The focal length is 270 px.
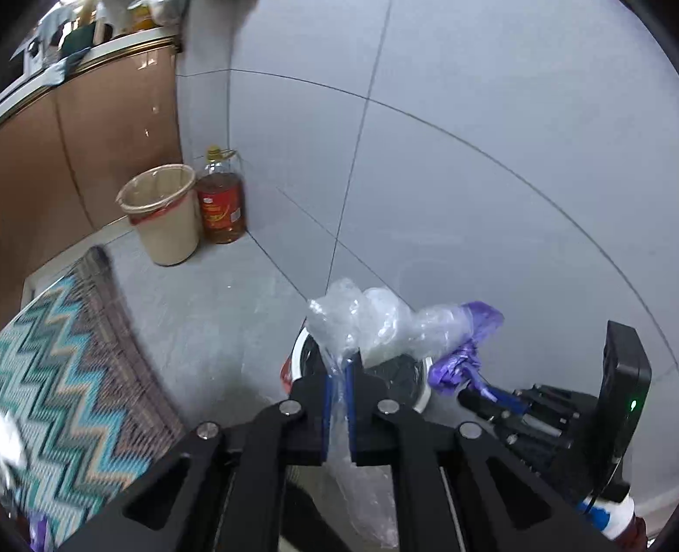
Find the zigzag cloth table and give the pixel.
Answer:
(60, 383)

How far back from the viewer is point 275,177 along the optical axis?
652mm

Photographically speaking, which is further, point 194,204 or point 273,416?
point 194,204

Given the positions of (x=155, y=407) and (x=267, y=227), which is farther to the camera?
(x=267, y=227)

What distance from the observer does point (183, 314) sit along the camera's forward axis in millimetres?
704

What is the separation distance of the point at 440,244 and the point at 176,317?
73.7cm

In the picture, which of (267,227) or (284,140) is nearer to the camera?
(284,140)

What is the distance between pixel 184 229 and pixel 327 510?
890mm

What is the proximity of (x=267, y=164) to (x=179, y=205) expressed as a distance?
0.976ft

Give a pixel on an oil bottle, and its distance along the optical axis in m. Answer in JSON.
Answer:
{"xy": [221, 201], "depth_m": 0.793}

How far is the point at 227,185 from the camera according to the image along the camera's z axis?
788 mm

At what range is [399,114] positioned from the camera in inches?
12.58

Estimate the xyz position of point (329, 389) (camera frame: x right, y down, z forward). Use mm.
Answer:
(-4, 41, 91)

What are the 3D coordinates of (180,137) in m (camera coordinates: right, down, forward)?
(-0.606, -0.535, 0.789)

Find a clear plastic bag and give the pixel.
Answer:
(364, 322)

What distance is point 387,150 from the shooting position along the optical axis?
367 millimetres

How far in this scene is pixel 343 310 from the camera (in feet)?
0.442

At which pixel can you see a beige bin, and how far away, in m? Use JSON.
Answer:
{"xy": [162, 214], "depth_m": 0.635}

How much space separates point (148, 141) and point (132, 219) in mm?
341

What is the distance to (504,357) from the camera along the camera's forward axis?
1.142 feet

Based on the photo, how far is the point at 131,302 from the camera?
68.4 cm
